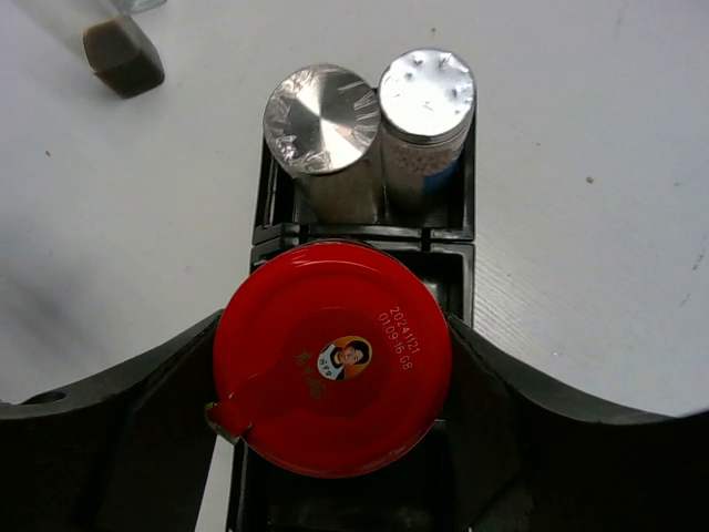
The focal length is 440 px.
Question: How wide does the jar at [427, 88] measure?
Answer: It measures about 5.1 centimeters.

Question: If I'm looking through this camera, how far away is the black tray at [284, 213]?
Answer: 37.9 centimeters, roughly.

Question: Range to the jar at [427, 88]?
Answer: Somewhere near 24.9 centimeters.

